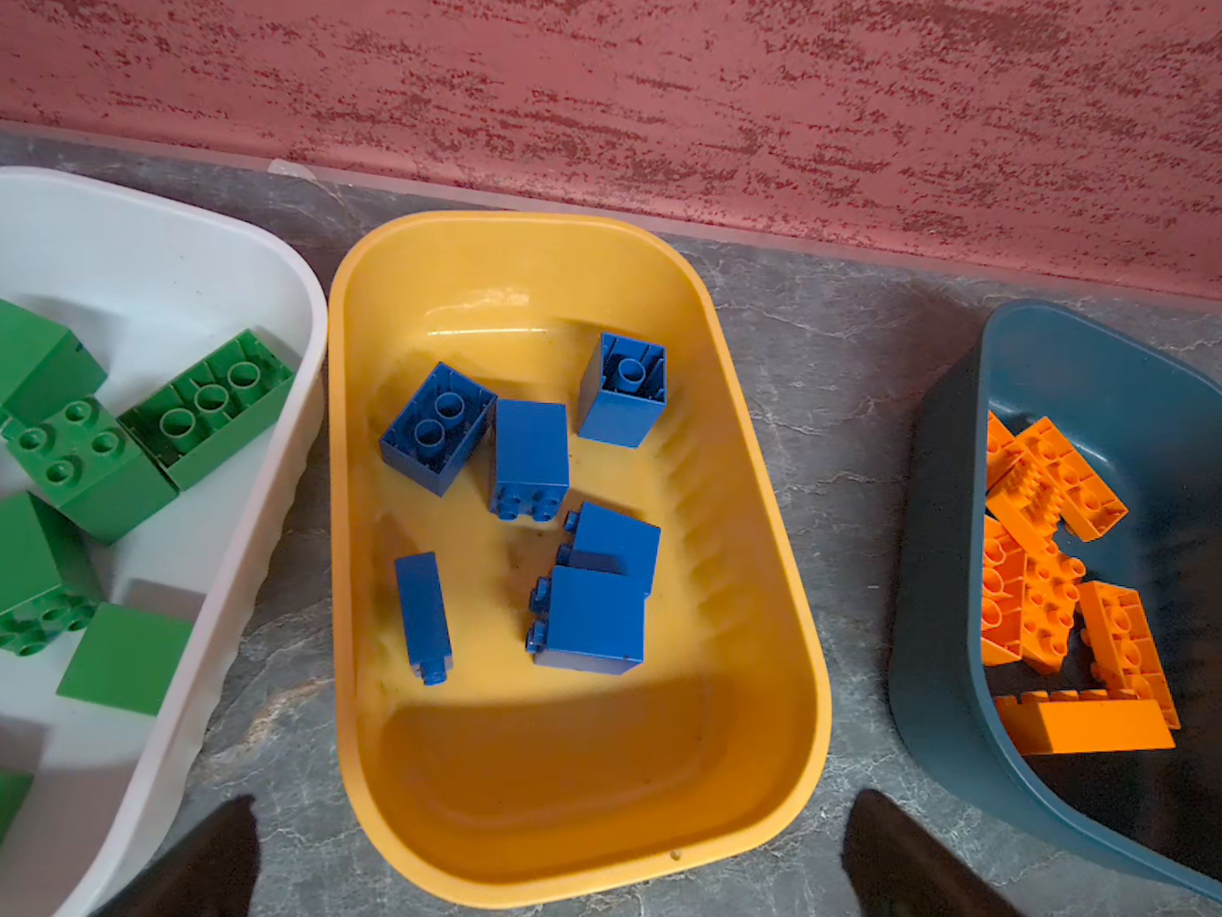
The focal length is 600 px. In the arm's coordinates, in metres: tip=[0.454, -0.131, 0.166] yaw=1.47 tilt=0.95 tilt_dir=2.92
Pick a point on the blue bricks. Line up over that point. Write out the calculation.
Blue bricks: at (526, 458)
Spot straight below the gripper: (478, 821)
Offset right in the picture ≈ 0.012 m
Offset up in the picture ≈ 0.129 m
Picture right, in the arm's axes = (cos(yaw), sin(yaw)) = (cos(1.47), sin(1.47)) = (0.101, 0.995)
Picture up, in the arm's axes = (-sin(yaw), cos(yaw)) = (-0.995, 0.101)
Move = offset right * picture right + offset up * picture up = 0.012 * (0.101, 0.995) + 0.129 * (-0.995, 0.101) = (-0.127, 0.025) m
Target = tip + move = (0.454, -0.131) + (-0.127, 0.025) = (0.327, -0.106) m
Length of the move = sqrt((-0.127)^2 + 0.025^2) = 0.129 m
Lined up to begin with (within 0.02 m)? 0.129 >= 0.02, so no
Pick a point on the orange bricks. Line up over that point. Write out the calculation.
Orange bricks: at (1064, 479)
Spot straight below the gripper: (478, 821)
Offset right in the picture ≈ 0.326 m
Offset up in the picture ≈ 0.160 m
Picture right, in the arm's axes = (cos(yaw), sin(yaw)) = (cos(1.47), sin(1.47)) = (0.101, 0.995)
Picture up, in the arm's axes = (-sin(yaw), cos(yaw)) = (-0.995, 0.101)
Move = offset right * picture right + offset up * picture up = 0.326 * (0.101, 0.995) + 0.160 * (-0.995, 0.101) = (-0.126, 0.341) m
Target = tip + move = (0.454, -0.131) + (-0.126, 0.341) = (0.328, 0.210) m
Length of the move = sqrt((-0.126)^2 + 0.341^2) = 0.364 m
Lined up to begin with (within 0.02 m)? 0.364 >= 0.02, so no
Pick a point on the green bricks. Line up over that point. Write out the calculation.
Green bricks: at (7, 561)
Spot straight below the gripper: (478, 821)
Offset right in the picture ≈ -0.166 m
Offset up in the picture ≈ 0.075 m
Picture right, in the arm's axes = (cos(yaw), sin(yaw)) = (cos(1.47), sin(1.47)) = (0.101, 0.995)
Picture up, in the arm's axes = (-sin(yaw), cos(yaw)) = (-0.995, 0.101)
Move = offset right * picture right + offset up * picture up = -0.166 * (0.101, 0.995) + 0.075 * (-0.995, 0.101) = (-0.091, -0.158) m
Target = tip + move = (0.454, -0.131) + (-0.091, -0.158) = (0.363, -0.289) m
Length of the move = sqrt((-0.091)^2 + (-0.158)^2) = 0.182 m
Lined up to begin with (within 0.02 m)? 0.182 >= 0.02, so no
